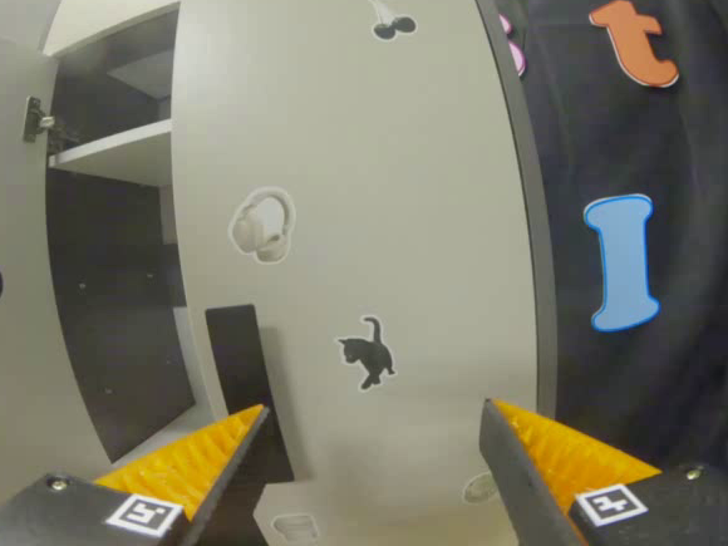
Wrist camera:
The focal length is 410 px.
camera distance the surface at (101,402) minus the black cat at (368,352):
10.5 cm
the black cat at (368,352) to the surface at (511,265) straight line:
13.6 cm
camera-to-surface at (50,259) distance:
35.8 cm
